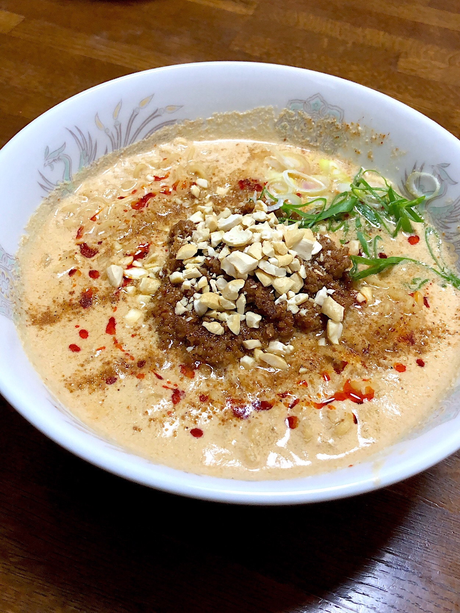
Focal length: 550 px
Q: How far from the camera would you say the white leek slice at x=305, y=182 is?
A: 11.4 inches
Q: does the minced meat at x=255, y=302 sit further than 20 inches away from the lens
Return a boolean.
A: False
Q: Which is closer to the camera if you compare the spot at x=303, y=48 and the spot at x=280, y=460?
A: The spot at x=280, y=460
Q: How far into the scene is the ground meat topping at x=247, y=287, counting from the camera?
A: 8.6 inches
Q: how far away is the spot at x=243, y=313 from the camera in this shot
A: 8.7 inches
